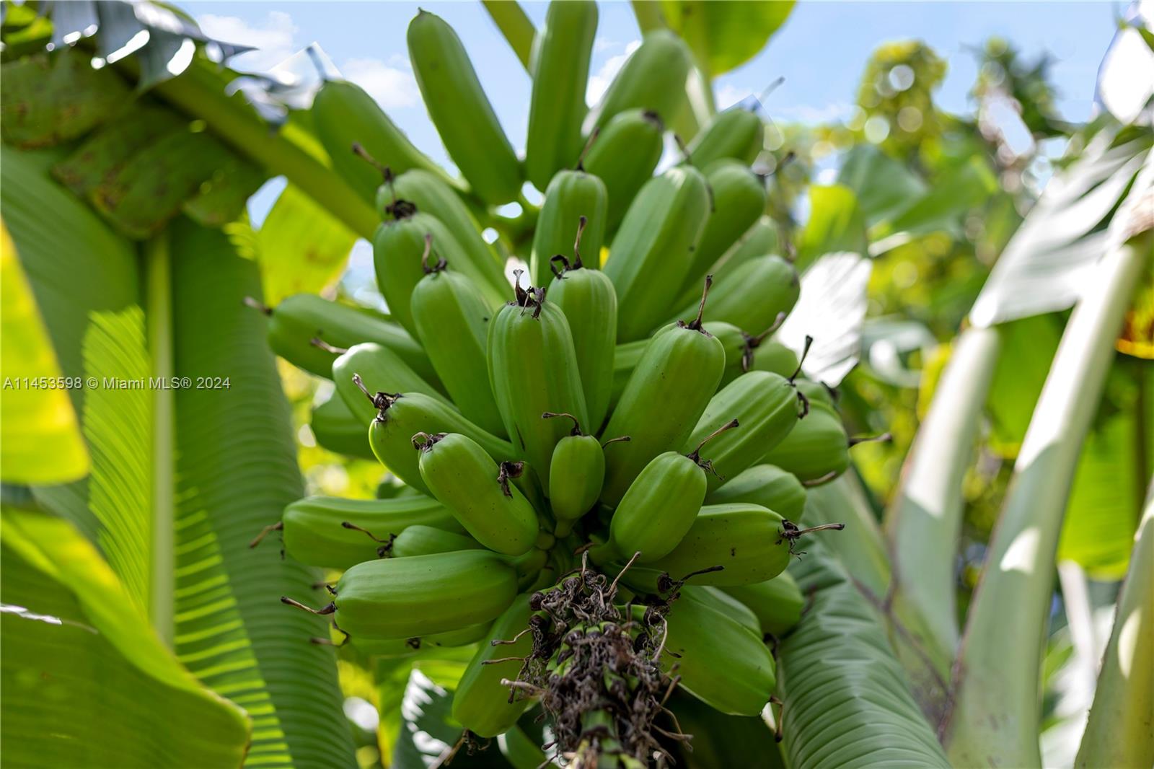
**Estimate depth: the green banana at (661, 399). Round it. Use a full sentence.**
The estimated depth of the green banana at (661, 399) from the camera is 65 centimeters.

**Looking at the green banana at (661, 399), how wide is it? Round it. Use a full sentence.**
The breadth of the green banana at (661, 399) is about 4 centimeters.

